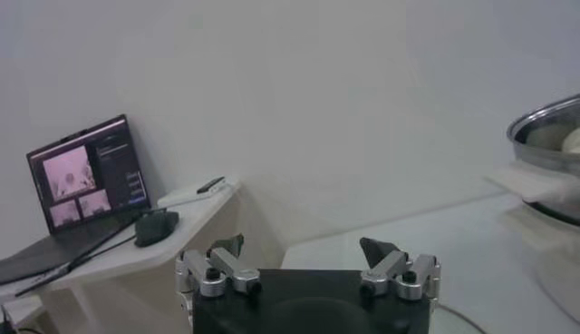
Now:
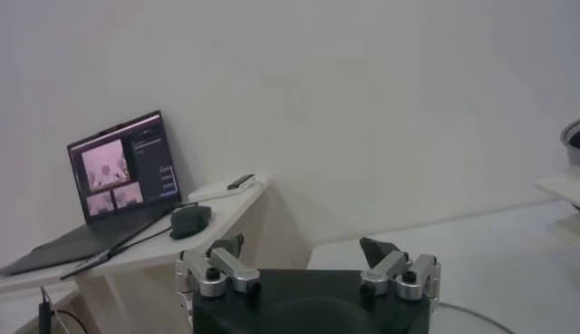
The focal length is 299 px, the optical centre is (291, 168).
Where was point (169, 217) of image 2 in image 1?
[134, 224]
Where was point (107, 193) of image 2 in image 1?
[72, 202]
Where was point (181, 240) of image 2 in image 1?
[146, 247]
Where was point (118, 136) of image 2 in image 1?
[81, 143]
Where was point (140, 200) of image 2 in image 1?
[107, 208]
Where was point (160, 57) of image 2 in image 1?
[123, 60]
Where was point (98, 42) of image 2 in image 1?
[55, 45]
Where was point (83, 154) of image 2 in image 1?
[45, 163]
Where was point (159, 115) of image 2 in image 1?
[125, 120]
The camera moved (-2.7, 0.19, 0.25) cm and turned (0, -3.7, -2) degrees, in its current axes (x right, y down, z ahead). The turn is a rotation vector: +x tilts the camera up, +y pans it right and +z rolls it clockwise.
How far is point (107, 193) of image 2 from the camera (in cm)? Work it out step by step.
Same point in image 1: (72, 202)
Lens distortion: small
Corrected for the turn = (72, 202) rotated by (0, 3.7, 2) degrees = (99, 194)
Disparity in x = 99 - 107 = -8 px, too small to triangulate
Depth by eye ≈ 87.8 cm
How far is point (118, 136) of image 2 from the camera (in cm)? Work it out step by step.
Same point in image 1: (81, 143)
Lens distortion: small
Corrected for the turn = (81, 143) rotated by (0, 3.7, 2) degrees = (110, 137)
Disparity in x = 110 - 118 = -8 px, too small to triangulate
Depth by eye ≈ 84.6 cm
